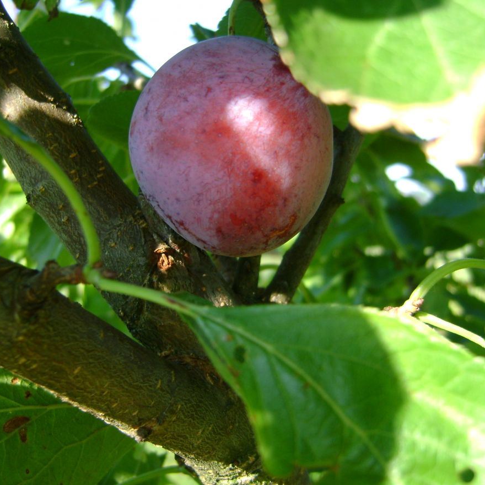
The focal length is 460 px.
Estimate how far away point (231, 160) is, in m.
0.101
